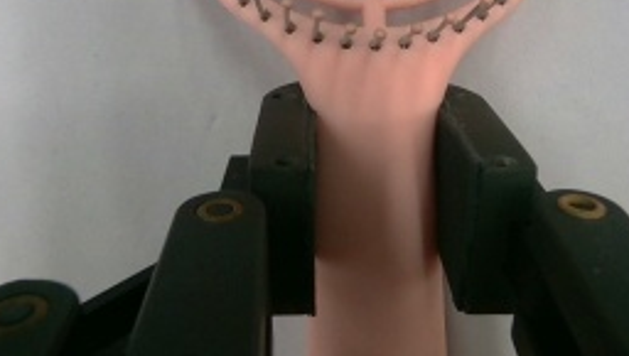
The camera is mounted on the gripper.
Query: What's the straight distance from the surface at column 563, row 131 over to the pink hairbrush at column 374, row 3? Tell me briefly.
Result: Roughly 5.6 cm in a straight line.
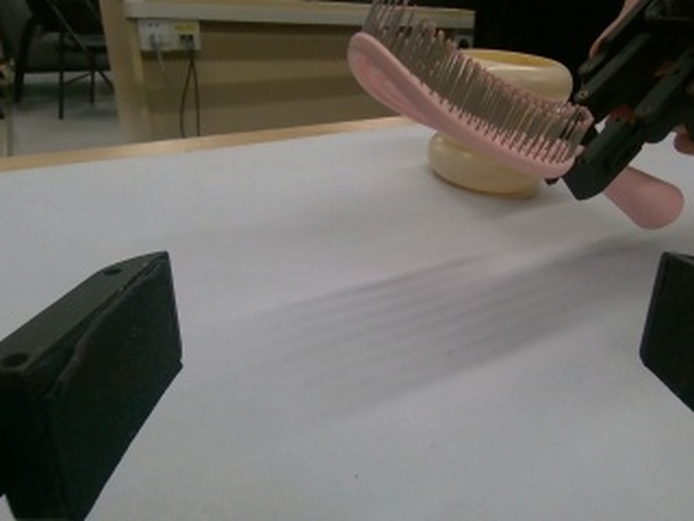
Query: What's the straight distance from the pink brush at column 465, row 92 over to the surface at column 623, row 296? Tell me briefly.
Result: Roughly 16.3 cm in a straight line.
